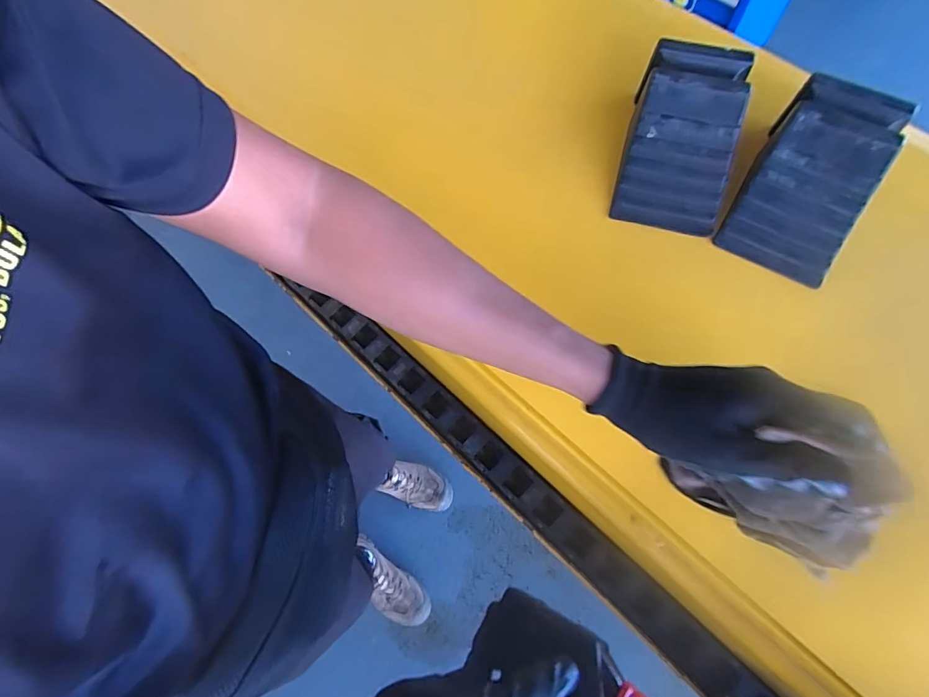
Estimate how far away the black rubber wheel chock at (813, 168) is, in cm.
44.7
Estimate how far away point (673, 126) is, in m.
0.44
